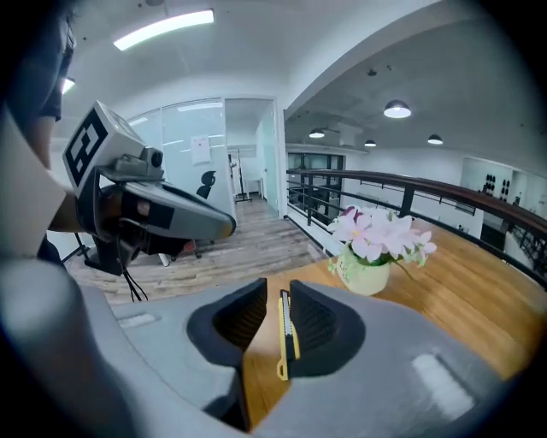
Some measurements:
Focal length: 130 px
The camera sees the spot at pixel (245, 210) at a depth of 137.0 inches.
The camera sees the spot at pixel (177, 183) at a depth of 77.1 inches.
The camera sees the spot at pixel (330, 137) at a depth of 185.7 inches.
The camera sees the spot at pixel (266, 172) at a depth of 127.5 inches.
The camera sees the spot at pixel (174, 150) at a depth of 69.6 inches.
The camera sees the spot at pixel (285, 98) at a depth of 75.8 inches.
